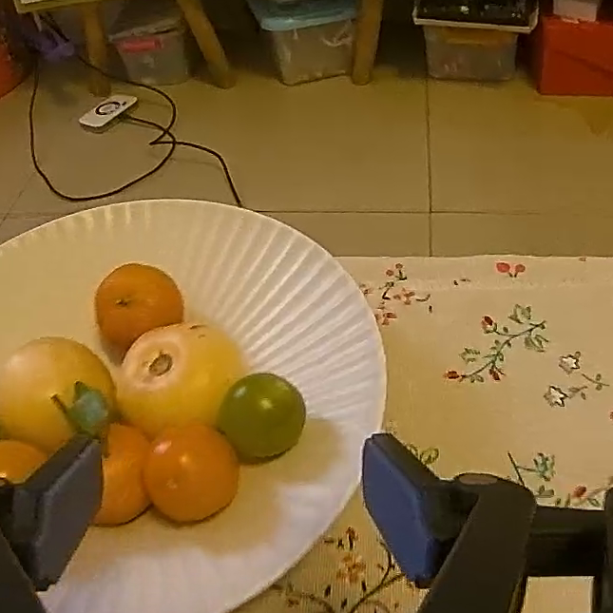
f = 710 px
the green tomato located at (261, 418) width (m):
0.03
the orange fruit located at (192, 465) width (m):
0.03
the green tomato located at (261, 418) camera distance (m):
0.24
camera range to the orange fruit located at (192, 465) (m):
0.22
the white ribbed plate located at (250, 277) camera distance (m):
0.30
